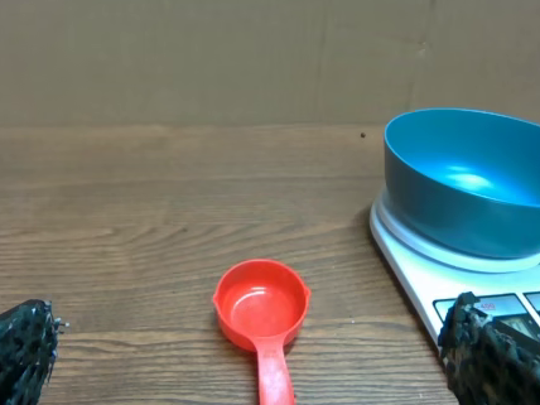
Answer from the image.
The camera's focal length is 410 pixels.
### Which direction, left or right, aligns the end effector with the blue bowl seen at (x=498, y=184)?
right

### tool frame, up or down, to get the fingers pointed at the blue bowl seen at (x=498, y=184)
down

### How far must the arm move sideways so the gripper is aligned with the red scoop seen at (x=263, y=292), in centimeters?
right by 0.7 cm

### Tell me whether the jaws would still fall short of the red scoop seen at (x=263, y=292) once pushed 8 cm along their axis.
yes

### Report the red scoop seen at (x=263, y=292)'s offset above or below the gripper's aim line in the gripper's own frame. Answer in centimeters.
down by 14.3 cm

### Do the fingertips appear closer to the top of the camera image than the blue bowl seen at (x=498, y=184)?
no

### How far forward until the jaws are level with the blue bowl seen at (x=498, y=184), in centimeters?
27.9 cm

